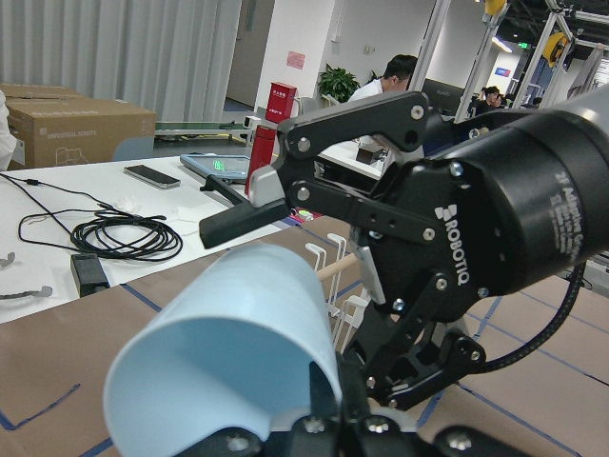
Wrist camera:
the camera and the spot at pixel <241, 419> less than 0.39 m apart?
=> Yep
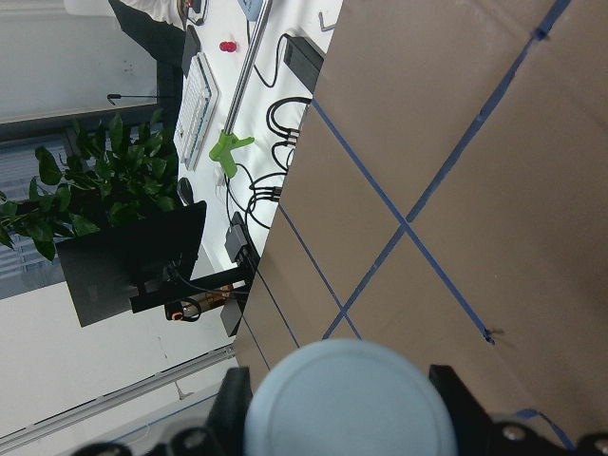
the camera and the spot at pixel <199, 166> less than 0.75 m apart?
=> Nope
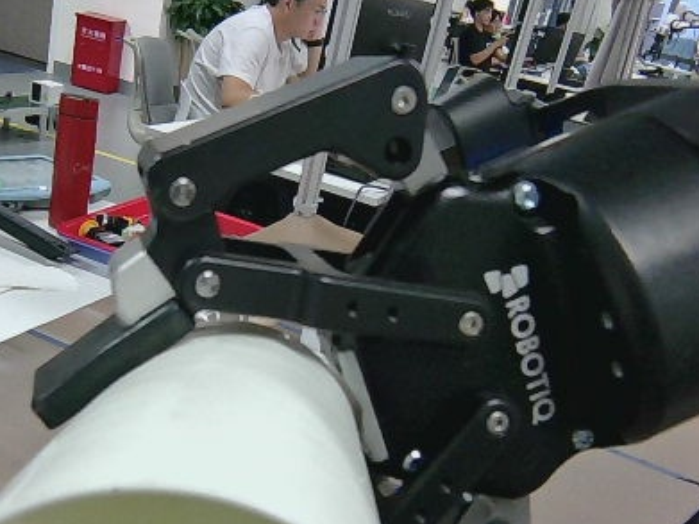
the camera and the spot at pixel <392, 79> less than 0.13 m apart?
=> Nope
